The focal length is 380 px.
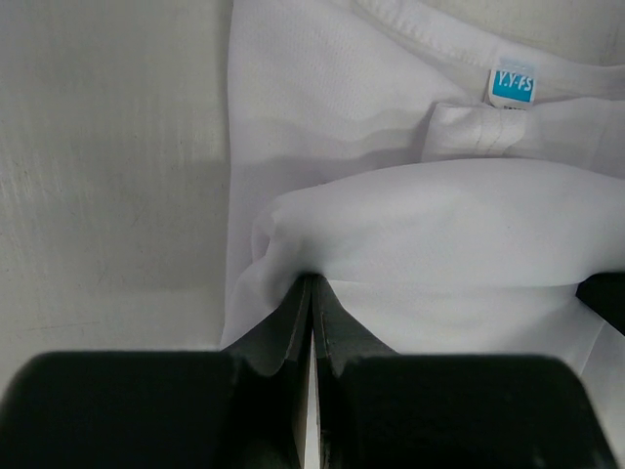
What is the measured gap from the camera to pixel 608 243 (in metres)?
0.161

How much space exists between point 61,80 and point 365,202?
98 mm

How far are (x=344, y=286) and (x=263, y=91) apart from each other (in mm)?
73

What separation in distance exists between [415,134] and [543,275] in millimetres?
82

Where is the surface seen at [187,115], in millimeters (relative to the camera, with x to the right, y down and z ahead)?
(-40, -40, 122)

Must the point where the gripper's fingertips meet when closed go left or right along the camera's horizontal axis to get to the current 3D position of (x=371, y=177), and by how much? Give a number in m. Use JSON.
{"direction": "right", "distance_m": 0.021}

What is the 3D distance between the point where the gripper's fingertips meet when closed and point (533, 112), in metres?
0.111

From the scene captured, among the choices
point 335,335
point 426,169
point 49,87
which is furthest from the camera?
point 426,169

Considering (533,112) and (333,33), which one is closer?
(333,33)

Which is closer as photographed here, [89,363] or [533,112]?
[89,363]

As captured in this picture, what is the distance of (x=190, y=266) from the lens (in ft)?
0.439

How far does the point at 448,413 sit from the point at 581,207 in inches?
6.10

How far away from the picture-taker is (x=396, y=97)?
0.133 metres

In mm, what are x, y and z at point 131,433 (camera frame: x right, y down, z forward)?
(-14, 15, 29)

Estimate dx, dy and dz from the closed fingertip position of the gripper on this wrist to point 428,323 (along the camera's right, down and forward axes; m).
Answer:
(0.048, 0.017, 0.007)

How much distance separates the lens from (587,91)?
157 millimetres

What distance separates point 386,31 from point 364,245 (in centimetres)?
7.3

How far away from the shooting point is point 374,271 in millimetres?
139

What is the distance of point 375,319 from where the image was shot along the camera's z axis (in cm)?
14.9

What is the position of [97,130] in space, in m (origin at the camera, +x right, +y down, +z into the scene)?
(-0.066, -0.033, 0.115)

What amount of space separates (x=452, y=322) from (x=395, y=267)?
0.142ft

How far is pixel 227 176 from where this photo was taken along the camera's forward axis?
13.0 cm

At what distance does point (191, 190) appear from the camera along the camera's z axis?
0.128 m

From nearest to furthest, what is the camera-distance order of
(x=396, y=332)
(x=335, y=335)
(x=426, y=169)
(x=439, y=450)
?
(x=439, y=450) → (x=335, y=335) → (x=426, y=169) → (x=396, y=332)

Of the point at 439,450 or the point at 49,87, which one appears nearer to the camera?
the point at 439,450

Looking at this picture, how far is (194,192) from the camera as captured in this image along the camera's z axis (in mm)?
128

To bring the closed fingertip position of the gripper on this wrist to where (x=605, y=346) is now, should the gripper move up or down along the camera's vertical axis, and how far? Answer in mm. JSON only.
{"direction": "down", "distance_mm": 38}
